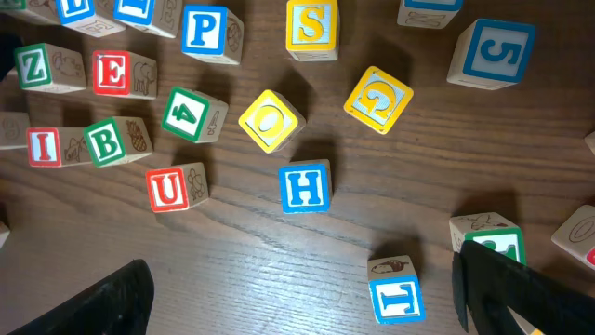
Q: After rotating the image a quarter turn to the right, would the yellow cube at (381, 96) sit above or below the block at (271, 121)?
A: below
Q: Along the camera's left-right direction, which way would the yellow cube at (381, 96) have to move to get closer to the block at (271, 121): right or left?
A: left
